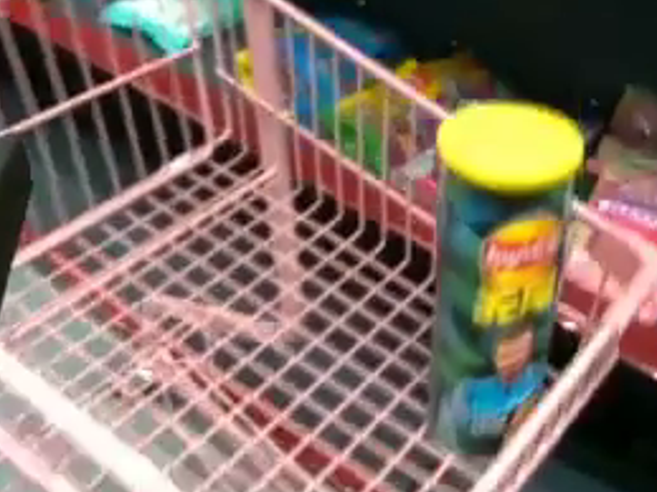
<question>In the actual world, the spot at pixel 620,191 is how far from the spot at pixel 566,470?</question>
<answer>about 43.8 cm</answer>
<question>In the actual world, the spot at pixel 465,450 is how far from the spot at pixel 500,247?</question>
<answer>about 15.1 cm</answer>
<question>In the actual world, the spot at pixel 599,16 is how far from the spot at pixel 637,115?</question>
<answer>about 12.4 cm</answer>
<question>I'm trying to figure out if the spot at pixel 620,191 or the spot at pixel 500,247 is closer to the camera. Which?</question>
<answer>the spot at pixel 500,247</answer>
<question>I'd like the distance from the camera to the spot at pixel 599,16.</question>
<answer>about 92.9 cm</answer>
<question>Report the depth value at the spot at pixel 465,450.</question>
<answer>about 50.7 cm</answer>
<question>hey which is further back, the spot at pixel 500,150 or the spot at pixel 637,115</question>
<answer>the spot at pixel 637,115</answer>
